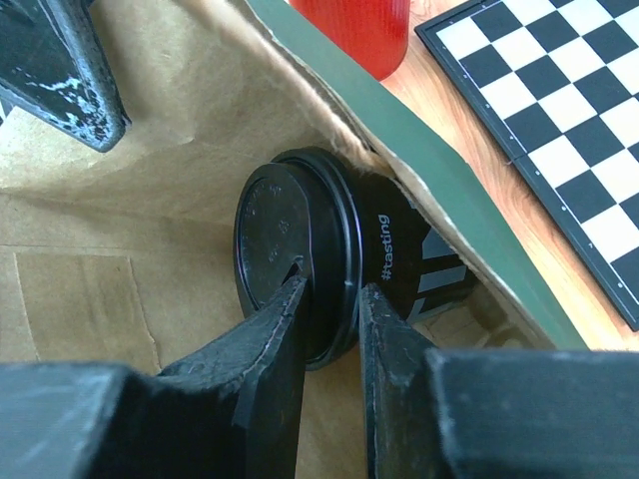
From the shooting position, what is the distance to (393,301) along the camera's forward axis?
151mm

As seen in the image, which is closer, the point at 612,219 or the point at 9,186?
the point at 9,186

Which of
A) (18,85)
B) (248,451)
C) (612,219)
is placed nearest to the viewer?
(248,451)

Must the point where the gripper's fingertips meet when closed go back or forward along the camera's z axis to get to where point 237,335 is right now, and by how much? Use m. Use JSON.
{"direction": "back", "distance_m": 0.054}

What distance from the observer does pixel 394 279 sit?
0.493 ft

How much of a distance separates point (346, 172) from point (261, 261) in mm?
53

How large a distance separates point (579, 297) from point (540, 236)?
0.057 metres

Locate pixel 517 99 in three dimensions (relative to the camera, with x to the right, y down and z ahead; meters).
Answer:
(0.172, -0.122, 0.357)

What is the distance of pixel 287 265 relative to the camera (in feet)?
0.523

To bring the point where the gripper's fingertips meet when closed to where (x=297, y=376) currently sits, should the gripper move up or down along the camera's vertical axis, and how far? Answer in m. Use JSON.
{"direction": "down", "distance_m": 0.023}

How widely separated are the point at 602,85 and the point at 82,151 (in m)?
0.393

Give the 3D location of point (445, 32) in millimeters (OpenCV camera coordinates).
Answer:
(117, -191, 385)

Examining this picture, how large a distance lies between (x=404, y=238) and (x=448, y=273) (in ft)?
0.113

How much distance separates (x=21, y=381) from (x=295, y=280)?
0.108 meters

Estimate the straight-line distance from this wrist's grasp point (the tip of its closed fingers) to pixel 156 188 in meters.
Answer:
0.088

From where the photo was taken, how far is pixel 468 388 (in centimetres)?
3.2

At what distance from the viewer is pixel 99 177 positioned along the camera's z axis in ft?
0.542

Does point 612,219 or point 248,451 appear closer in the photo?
point 248,451

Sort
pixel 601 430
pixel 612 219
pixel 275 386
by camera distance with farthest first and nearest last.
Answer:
pixel 612 219 > pixel 275 386 > pixel 601 430

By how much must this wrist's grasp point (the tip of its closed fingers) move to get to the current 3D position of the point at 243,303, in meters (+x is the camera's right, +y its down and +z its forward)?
(-0.037, 0.010, 0.036)

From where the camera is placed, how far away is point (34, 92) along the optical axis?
4.72 inches

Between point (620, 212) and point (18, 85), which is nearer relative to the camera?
point (18, 85)

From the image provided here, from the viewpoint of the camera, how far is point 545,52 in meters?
0.365

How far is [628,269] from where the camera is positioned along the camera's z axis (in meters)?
0.306

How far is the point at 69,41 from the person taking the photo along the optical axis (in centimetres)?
10.9

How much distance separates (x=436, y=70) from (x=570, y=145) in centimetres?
14.1

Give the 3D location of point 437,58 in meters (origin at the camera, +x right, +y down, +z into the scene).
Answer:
(0.107, -0.164, 0.378)
